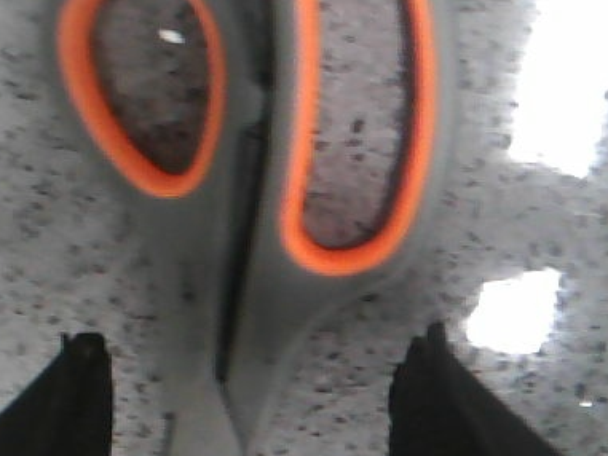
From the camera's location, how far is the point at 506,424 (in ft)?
0.30

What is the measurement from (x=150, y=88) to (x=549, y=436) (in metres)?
0.11

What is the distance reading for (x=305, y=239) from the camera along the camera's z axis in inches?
5.96

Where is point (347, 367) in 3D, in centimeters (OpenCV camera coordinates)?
(0.9, 2.9, 16.6)

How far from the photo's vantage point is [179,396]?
0.16 meters

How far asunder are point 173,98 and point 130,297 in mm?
43

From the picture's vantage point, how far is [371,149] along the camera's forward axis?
15.4 cm

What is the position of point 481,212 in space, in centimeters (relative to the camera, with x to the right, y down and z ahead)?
(3.4, -0.3, 15.5)

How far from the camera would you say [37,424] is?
0.09 m

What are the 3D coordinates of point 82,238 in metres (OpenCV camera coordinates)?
(-0.046, 0.002, 0.163)

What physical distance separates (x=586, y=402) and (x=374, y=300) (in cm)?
4.6

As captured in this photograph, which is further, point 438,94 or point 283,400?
point 283,400

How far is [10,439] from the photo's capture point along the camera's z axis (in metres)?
0.08

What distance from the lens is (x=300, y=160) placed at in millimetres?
145

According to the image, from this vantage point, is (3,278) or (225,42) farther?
(3,278)

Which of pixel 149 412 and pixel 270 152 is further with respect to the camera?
pixel 149 412

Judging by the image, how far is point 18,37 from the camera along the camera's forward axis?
15.3cm

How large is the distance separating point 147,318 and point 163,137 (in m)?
0.04

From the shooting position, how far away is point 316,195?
0.515 feet

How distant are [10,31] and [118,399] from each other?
0.265 ft

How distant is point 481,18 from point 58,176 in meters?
0.09
